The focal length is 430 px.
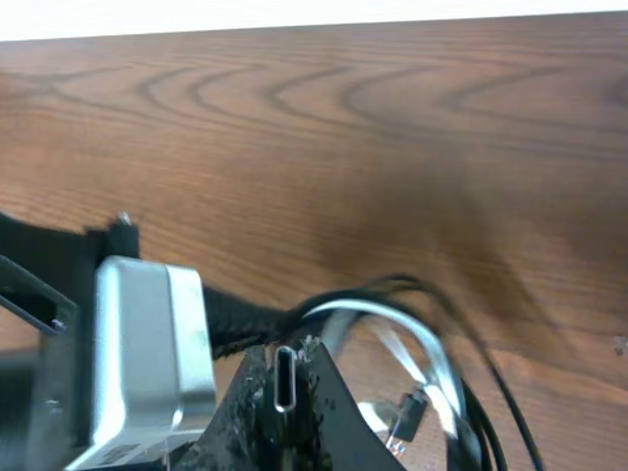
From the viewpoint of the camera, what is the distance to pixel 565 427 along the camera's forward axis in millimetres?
309

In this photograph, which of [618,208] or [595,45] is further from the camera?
[595,45]

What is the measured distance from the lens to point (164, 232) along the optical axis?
46.2cm

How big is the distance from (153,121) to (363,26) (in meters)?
0.28

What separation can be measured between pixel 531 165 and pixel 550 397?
0.19 meters

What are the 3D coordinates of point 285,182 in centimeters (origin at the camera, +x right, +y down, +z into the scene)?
(-3.0, -5.5, 44.3)

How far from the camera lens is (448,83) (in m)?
0.43

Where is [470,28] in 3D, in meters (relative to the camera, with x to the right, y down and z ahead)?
(0.160, -0.214, 0.451)

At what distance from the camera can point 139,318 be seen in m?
0.09

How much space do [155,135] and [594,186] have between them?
464 mm

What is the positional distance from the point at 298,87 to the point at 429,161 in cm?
17.7

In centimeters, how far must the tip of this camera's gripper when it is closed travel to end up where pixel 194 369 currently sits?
1.9

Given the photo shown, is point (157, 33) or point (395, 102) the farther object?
point (157, 33)

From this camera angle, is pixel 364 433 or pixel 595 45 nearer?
pixel 364 433

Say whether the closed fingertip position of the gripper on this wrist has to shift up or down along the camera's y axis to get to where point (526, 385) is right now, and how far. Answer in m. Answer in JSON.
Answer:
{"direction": "down", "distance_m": 0.075}

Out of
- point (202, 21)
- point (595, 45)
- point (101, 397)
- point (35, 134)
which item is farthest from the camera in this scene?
point (35, 134)

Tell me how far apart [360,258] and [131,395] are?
1.052 ft

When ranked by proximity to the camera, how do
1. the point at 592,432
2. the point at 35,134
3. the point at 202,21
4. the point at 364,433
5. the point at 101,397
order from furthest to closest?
the point at 35,134 → the point at 202,21 → the point at 592,432 → the point at 101,397 → the point at 364,433

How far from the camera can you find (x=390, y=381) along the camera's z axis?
12.62 inches

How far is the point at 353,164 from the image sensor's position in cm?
42.9

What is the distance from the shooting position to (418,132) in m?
0.42

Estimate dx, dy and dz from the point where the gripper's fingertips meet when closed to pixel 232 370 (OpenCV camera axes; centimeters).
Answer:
(-6.7, 9.0, 29.0)

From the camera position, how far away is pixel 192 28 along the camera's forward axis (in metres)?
0.57

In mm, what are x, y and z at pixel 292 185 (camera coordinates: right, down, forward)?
(-23, -52, 440)

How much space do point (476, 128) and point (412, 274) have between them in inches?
5.98

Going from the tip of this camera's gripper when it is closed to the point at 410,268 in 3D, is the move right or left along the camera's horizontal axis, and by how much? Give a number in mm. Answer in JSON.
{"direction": "right", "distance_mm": 91}

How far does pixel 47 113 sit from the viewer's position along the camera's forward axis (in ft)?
1.97
